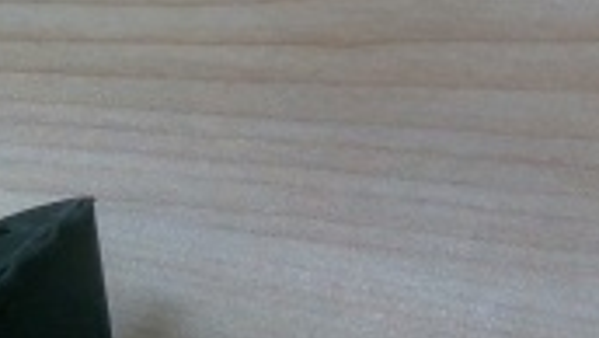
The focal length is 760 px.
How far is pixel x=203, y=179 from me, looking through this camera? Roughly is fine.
Maybe 11 cm.
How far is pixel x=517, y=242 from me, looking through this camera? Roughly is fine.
Maybe 10 cm.
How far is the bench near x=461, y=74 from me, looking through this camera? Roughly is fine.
Maybe 11 cm.
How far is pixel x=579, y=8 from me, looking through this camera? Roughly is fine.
Maybe 12 cm.
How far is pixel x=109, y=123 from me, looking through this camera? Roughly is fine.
Maybe 12 cm.
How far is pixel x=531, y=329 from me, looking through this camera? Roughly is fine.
Maybe 10 cm.
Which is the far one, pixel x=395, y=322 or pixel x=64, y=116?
Pixel x=64, y=116 is further.
